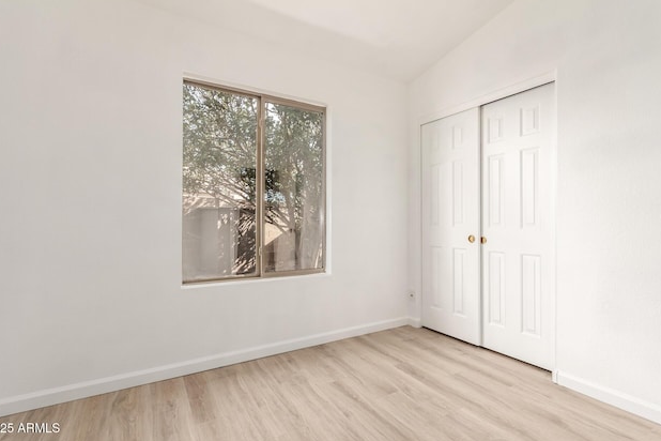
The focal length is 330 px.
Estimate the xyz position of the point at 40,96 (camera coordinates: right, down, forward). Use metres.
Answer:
(-1.77, -0.75, 1.99)

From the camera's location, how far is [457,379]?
238 cm

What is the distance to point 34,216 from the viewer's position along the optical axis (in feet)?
6.47

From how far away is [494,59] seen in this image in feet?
9.20

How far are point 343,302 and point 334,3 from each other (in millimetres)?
2532

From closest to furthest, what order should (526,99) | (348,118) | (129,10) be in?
(129,10), (526,99), (348,118)

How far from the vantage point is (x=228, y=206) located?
2.70 m

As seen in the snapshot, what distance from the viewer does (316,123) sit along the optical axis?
316 centimetres

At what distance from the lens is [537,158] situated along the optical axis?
8.46 feet

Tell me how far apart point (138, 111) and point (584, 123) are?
3.03m

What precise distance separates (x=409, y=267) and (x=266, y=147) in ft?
6.53

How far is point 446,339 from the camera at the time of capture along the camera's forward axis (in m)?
3.18

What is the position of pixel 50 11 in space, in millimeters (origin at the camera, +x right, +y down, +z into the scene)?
(-1730, -1293, 2021)

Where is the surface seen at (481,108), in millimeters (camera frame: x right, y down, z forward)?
(1355, -1000, 2977)

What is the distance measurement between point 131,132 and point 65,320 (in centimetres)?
128

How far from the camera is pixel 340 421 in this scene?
6.18 feet

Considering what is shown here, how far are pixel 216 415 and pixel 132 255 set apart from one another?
1.19 metres

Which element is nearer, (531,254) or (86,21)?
(86,21)

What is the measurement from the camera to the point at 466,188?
307 cm

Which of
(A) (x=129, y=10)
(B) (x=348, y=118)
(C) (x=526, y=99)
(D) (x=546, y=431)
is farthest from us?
(B) (x=348, y=118)

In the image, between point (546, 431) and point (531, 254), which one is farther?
point (531, 254)

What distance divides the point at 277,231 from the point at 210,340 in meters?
1.03

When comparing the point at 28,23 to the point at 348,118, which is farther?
the point at 348,118
